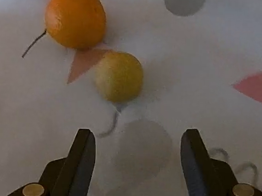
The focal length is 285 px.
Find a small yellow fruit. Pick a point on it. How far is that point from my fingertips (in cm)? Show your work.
Where the fingertips would meet: pixel (139, 138), depth ≈ 12.9 cm
Small yellow fruit: pixel (120, 75), depth ≈ 14.4 cm
Ahead = object depth − fingertip depth = 14.4 − 12.9 = 1.5 cm
Right of the fingertips ≈ -0.9 cm
Down from the fingertips ≈ -2.8 cm
Total distance = √(ahead² + right² + down²) = √(1.5² + (-0.9)² + (-2.8)²) = 3.3 cm
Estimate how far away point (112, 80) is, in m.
0.144
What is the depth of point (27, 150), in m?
0.140
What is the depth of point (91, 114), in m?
0.151
